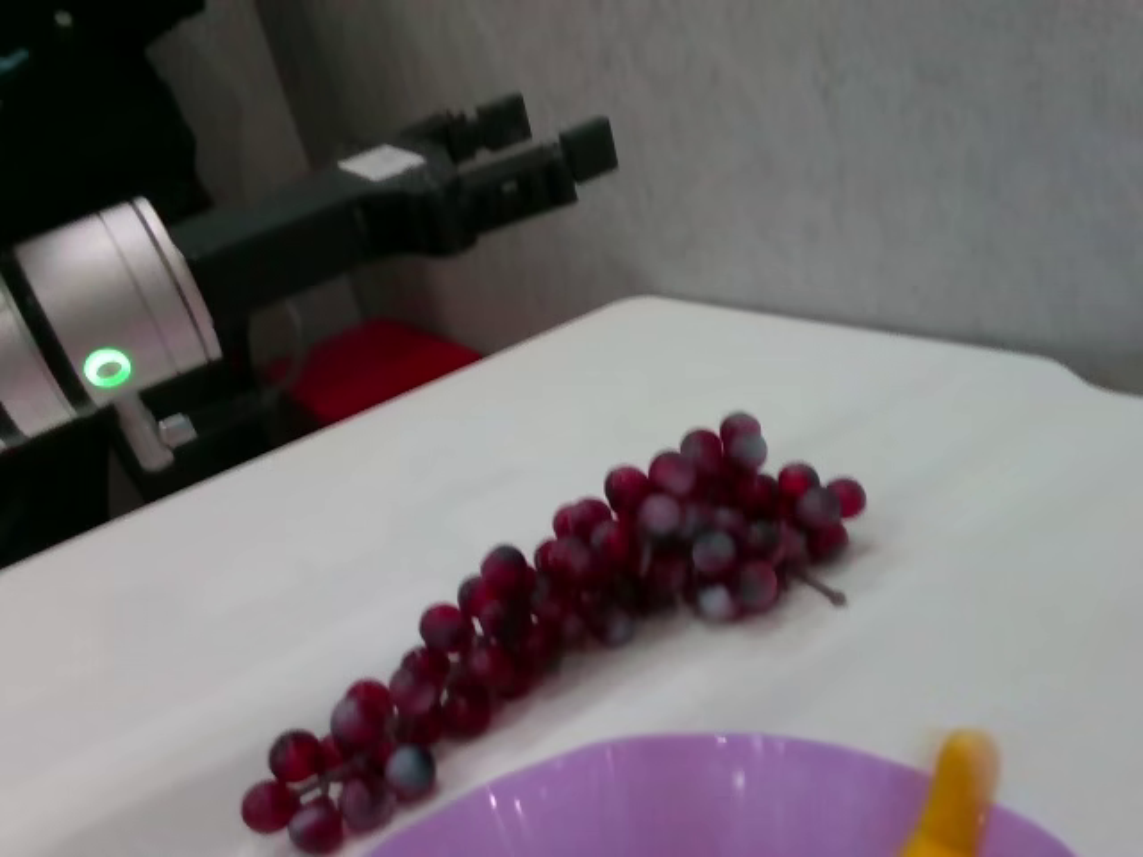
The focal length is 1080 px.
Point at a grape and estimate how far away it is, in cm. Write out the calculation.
Location: (268, 804)
Edge pixels: (250, 789), (285, 824)
Apparent size = sqrt((285 - 250)**2 + (824 - 789)**2) = 49 px
Actual size ~ 1.8 cm
Depth = focal length * actual size / apparent size = 1080 * 1.8 / 49 = 39.7 cm
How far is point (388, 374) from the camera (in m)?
1.059
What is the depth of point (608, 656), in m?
0.436
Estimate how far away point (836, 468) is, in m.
0.503
